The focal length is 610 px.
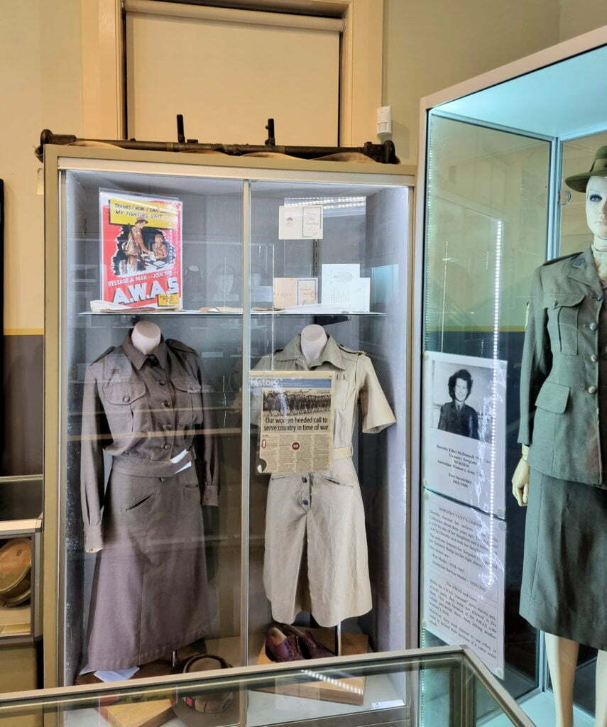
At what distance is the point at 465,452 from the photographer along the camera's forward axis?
2023 mm

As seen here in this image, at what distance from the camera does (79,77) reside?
8.20 ft

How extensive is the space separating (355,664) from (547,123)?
1631mm

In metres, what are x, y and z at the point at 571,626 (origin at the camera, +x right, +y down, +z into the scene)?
(0.74, 0.72, 1.66)

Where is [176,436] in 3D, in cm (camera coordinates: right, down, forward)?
(-47, 27, 224)

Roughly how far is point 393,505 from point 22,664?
144cm

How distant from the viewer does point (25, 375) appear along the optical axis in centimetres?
254

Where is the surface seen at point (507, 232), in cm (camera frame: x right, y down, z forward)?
(65, -42, 194)

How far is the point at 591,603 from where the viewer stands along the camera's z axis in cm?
163

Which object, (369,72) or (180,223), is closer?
(180,223)

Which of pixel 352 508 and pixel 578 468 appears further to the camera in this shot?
pixel 352 508

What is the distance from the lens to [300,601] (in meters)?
2.35

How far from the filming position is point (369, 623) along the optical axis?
2463 millimetres

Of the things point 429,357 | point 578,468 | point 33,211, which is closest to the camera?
point 578,468

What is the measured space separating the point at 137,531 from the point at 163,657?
21.5 inches

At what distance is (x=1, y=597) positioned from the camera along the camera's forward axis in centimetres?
218

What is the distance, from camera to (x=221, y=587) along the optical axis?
7.89 feet

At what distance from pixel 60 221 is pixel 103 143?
30 cm

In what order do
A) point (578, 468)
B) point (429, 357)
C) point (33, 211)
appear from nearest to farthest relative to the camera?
point (578, 468) < point (429, 357) < point (33, 211)

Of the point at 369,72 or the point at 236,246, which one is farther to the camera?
the point at 369,72

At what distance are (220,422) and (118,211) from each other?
0.85 m

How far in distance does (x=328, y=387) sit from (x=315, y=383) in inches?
2.0

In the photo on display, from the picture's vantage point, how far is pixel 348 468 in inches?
89.5
